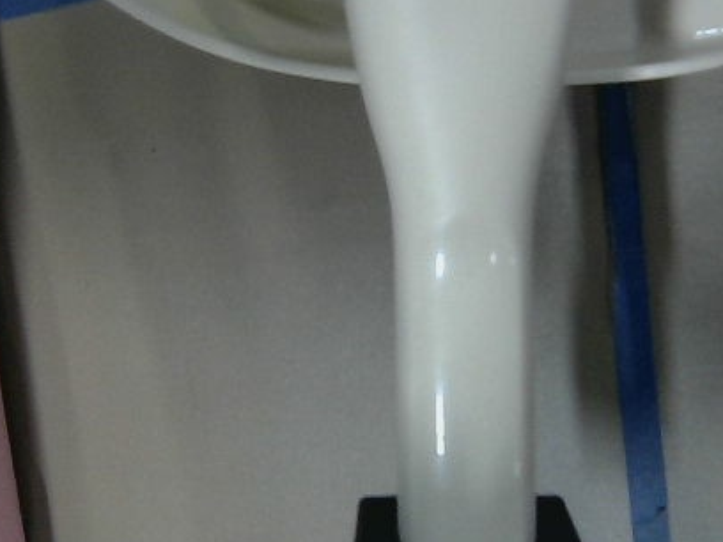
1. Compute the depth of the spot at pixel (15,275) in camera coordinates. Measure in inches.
12 inches
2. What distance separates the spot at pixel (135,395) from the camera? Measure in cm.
28 centimeters
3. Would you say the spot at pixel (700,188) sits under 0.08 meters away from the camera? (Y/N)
N
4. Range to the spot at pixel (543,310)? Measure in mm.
219 millimeters
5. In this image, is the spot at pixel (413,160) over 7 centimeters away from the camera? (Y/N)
Y
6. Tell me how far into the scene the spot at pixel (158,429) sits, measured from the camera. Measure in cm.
28 centimeters
